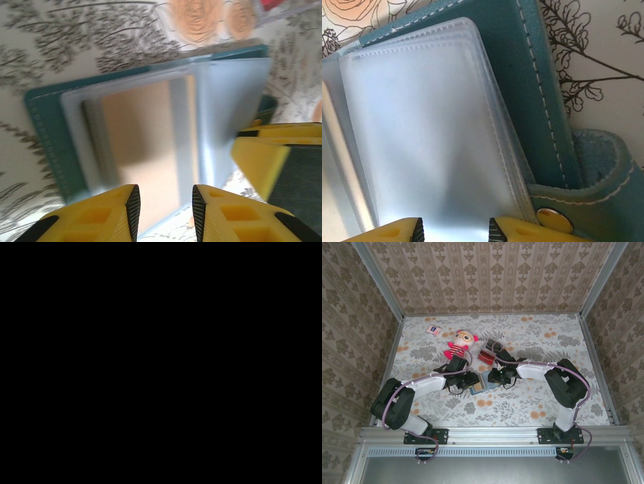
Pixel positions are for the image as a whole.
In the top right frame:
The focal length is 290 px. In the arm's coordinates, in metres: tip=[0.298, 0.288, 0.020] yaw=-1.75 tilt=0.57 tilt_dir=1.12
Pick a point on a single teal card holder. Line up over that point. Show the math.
Single teal card holder: pixel (513, 51)
Spot straight below the gripper: (460, 228)
Offset right in the image ≈ 0.015 m
Offset up in the image ≈ 0.056 m
Image right, in the arm's axes = (cos(yaw), sin(yaw)) = (cos(-1.75), sin(-1.75)) = (-0.178, -0.984)
Image up, in the arm's axes = (-sin(yaw), cos(yaw)) = (0.984, -0.178)
Move = offset right × image right + offset up × image up = 0.015 × (-0.178, -0.984) + 0.056 × (0.984, -0.178) = (0.052, -0.025) m
Goal = tip + move = (0.298, 0.288) + (0.052, -0.025) = (0.350, 0.263) m
Distance to move = √(0.052² + (-0.025)²) = 0.058 m
Lined up to begin with (within 0.02 m)? 0.058 ≥ 0.02, so no
